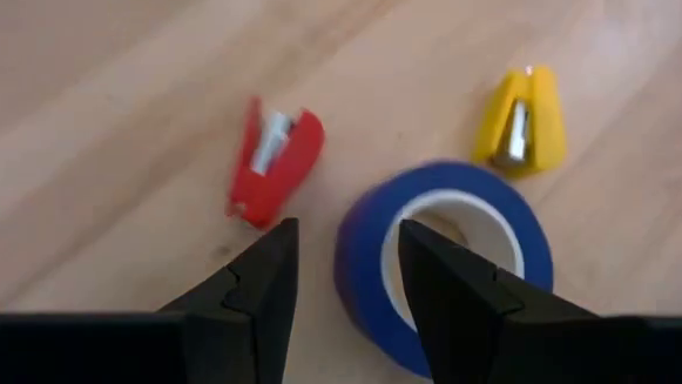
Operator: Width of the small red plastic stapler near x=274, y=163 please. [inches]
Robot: 0.8 in
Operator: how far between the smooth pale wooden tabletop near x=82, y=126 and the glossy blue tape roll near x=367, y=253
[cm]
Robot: 10.0 cm
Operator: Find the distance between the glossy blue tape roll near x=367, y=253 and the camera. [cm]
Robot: 10.6 cm
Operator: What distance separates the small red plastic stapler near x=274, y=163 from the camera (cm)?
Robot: 11.4 cm
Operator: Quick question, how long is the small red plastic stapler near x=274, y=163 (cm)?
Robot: 3.5 cm
